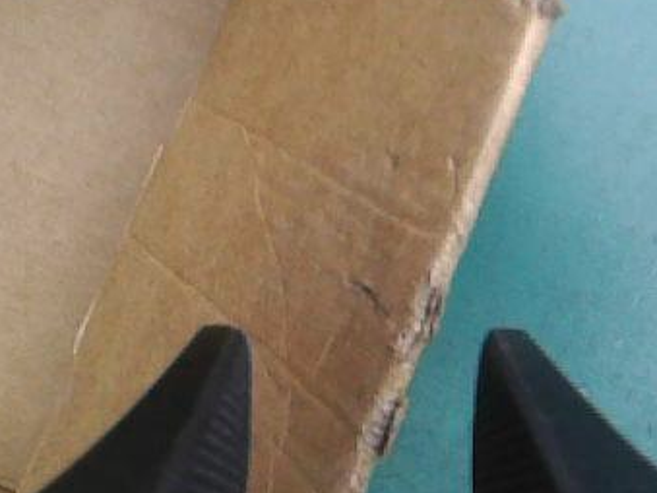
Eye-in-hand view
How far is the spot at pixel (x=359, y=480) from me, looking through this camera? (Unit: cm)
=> 14.1 cm
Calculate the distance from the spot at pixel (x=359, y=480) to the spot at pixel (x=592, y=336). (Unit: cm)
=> 13.6 cm
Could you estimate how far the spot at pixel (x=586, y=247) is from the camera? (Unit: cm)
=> 25.7 cm
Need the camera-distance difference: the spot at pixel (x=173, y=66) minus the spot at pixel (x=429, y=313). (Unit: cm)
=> 11.3 cm
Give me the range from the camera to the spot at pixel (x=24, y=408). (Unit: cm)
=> 26.8 cm
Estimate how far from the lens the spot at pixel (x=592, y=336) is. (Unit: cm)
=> 26.0 cm
